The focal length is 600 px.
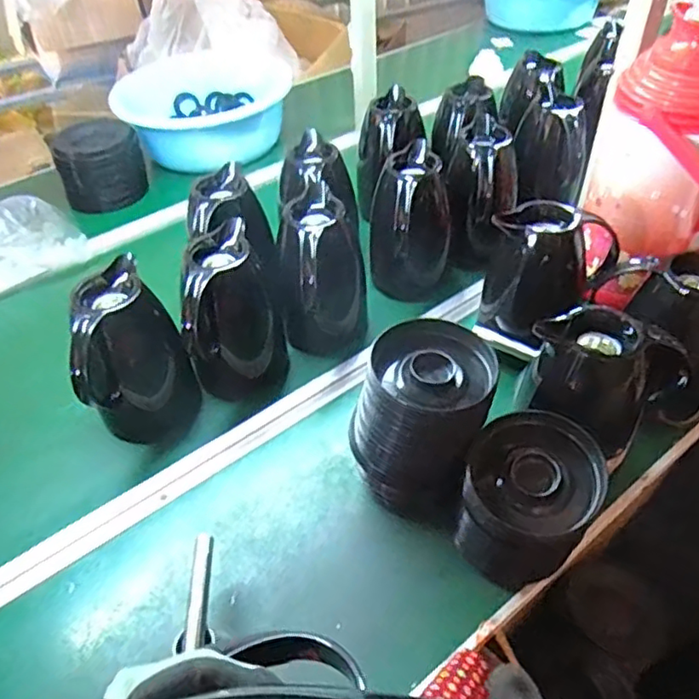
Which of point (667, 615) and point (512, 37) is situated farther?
point (512, 37)

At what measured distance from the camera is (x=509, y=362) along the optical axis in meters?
0.77

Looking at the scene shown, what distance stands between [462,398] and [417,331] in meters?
0.08

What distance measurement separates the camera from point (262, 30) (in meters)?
1.91

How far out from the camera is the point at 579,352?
592 millimetres

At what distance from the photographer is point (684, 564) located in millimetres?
717

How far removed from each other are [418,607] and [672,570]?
13.51 inches

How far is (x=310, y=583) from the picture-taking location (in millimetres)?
622

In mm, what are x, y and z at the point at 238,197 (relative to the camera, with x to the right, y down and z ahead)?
(-151, -207, 823)

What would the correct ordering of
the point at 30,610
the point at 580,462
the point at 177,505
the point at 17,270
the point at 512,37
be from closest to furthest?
the point at 580,462 < the point at 30,610 < the point at 177,505 < the point at 17,270 < the point at 512,37

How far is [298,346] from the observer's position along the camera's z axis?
33.26 inches

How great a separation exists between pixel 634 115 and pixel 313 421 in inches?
21.60

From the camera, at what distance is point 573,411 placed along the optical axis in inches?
24.40

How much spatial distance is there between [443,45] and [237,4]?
3.024 ft

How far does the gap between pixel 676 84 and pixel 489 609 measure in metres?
0.64

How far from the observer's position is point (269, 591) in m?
0.62

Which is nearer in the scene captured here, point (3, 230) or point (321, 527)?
point (321, 527)

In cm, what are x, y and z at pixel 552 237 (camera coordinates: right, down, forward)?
(24.4, -13.5, 72.8)

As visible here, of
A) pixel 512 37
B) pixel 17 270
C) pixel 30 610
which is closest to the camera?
pixel 30 610

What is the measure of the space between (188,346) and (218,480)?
0.17 m

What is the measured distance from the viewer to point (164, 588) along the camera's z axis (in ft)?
2.06

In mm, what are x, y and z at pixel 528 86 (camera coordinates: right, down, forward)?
(326, -480, 1104)

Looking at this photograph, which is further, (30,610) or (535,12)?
(535,12)
